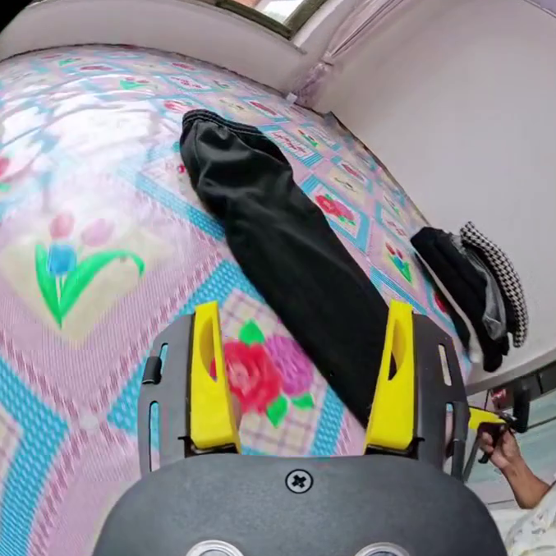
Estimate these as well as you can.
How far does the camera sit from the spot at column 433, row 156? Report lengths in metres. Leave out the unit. 1.070
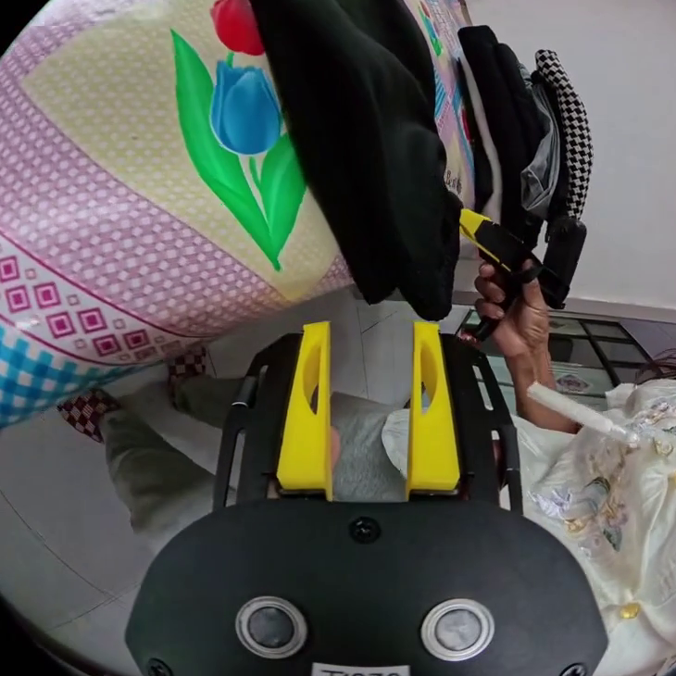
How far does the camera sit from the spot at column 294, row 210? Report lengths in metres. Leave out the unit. 0.136
